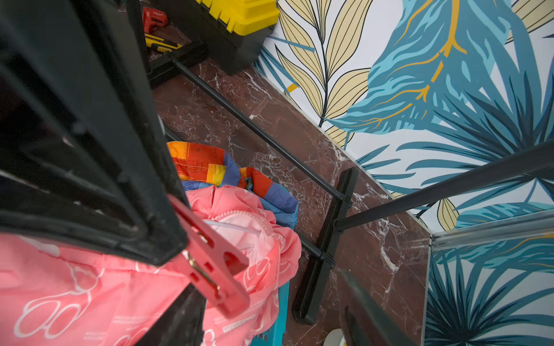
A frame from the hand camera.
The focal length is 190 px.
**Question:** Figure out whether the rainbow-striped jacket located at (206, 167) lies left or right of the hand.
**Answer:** Left

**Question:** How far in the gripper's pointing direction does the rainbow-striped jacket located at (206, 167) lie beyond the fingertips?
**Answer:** About 20.5 centimetres

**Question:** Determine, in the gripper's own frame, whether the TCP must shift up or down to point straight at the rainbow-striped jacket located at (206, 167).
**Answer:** Down

